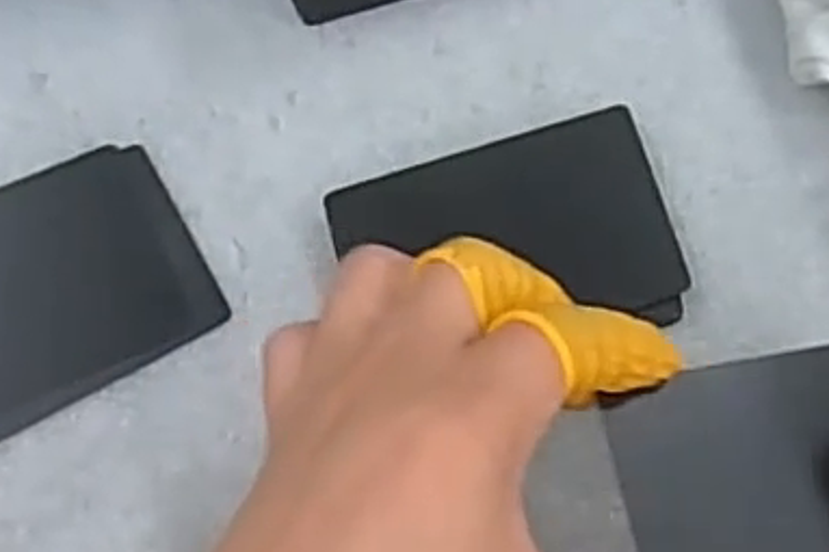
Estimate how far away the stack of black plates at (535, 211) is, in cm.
33.5
